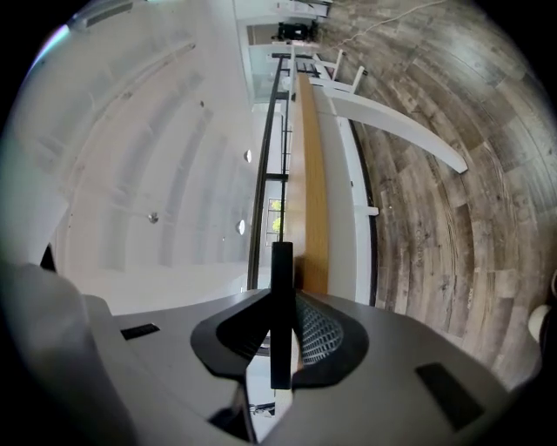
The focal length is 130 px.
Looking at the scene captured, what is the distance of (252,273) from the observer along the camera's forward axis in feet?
3.210

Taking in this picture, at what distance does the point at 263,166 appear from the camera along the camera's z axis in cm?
115.9
